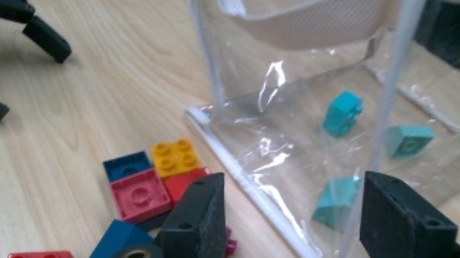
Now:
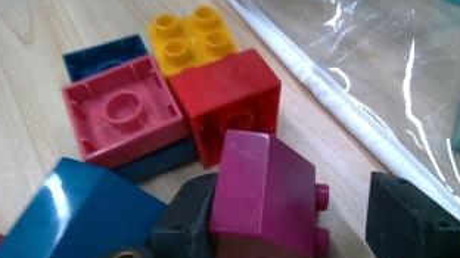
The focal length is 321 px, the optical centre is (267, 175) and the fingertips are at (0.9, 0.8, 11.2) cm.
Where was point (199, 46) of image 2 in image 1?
[179, 161]
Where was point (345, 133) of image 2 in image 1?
[255, 208]
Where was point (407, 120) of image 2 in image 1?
[290, 201]
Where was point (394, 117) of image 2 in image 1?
[282, 199]
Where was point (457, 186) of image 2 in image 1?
[312, 238]
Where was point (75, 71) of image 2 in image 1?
[109, 171]
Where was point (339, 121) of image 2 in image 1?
[253, 201]
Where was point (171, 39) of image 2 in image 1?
[164, 157]
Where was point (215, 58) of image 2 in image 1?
[188, 169]
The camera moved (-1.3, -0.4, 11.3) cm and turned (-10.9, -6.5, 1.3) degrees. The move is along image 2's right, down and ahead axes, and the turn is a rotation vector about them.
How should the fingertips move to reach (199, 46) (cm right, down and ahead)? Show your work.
Match in image 1: (179, 161)
Lens distortion: small
With the camera's turn undone = (179, 161) rotated by (10.9, 6.5, -1.3) degrees = (214, 101)
Disparity in y = 101 - 46 = 55 px
Pixels from centre = 101 - 175 = -74 px
Depth = (focal length * move down - pixels from centre * move ahead) / disparity = (321 * (-0.4) - (-74) * 11.3) / 55 = (-128.4 - (-836.2)) / 55 = 707.8 / 55 = 12.9 cm
Right of the camera = (x - centre x) * depth / focal length = (199 - 267) * 12.9 / 321 = -2.7 cm
Down from the camera = (y - centre y) * depth / focal length = (46 - 175) * 12.9 / 321 = -5.2 cm
Offset = (right, down, depth) - fingertips = (-2.7, -5.2, 12.9) - (0.9, 0.8, 11.2) = (-3.6, -6.0, 1.7) cm
Between the fingers? no
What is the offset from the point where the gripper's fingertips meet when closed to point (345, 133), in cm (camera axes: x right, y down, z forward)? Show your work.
Match in image 1: (255, 208)
Lens distortion: small
With the camera's turn undone = (255, 208) rotated by (10.9, 6.5, -1.3) degrees = (292, 147)
Disparity in x = 292 - 345 = -53 px
Pixels from centre = 292 - 267 = 25 px
Depth = (focal length * move right - pixels from centre * move ahead) / disparity = (321 * (-1.3) - 25 * 11.3) / (-53) = (-417.3 - 282.5) / (-53) = -699.8 / (-53) = 13.2 cm
Right of the camera = (x - centre x) * depth / focal length = (345 - 267) * 13.2 / 321 = 3.2 cm
Down from the camera = (y - centre y) * depth / focal length = (133 - 175) * 13.2 / 321 = -1.7 cm
Offset = (right, down, depth) - fingertips = (3.2, -1.7, 13.2) - (0.9, 0.8, 11.2) = (2.3, -2.5, 2.0) cm
Between the fingers? no
